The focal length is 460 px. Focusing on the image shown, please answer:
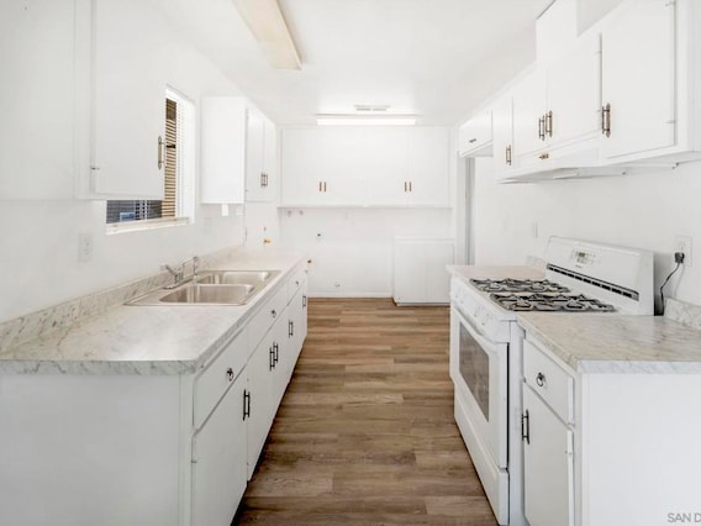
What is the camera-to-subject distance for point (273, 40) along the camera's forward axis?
286 cm

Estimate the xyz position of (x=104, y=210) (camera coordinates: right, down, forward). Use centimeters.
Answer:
(-111, -24, 210)

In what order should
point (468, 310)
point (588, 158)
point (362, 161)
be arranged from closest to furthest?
1. point (588, 158)
2. point (468, 310)
3. point (362, 161)

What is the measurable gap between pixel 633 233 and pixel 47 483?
7.94 ft

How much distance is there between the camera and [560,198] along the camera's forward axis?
2845 millimetres

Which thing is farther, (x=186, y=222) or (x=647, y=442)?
(x=186, y=222)

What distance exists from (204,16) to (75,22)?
142 cm

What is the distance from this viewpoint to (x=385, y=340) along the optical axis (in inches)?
181

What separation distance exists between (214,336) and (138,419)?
34 centimetres

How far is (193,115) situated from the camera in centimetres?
319

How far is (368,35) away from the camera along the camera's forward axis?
2974 mm

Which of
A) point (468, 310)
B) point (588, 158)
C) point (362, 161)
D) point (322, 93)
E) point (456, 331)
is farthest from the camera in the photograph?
point (362, 161)

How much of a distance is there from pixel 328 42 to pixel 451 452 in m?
2.69

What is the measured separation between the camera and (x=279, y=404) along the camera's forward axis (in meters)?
3.03

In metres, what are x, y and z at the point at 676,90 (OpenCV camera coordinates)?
(0.96, -0.51, 1.32)

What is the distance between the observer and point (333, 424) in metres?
2.83

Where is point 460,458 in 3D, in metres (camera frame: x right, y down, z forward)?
(0.59, 1.04, 2.42)

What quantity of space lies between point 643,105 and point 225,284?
2.26 m

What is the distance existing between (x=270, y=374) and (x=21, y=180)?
5.17 feet

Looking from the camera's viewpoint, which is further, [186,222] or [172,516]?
[186,222]

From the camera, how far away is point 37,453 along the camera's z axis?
4.48 feet

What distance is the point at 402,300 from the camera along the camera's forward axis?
242 inches

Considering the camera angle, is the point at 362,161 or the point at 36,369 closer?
the point at 36,369
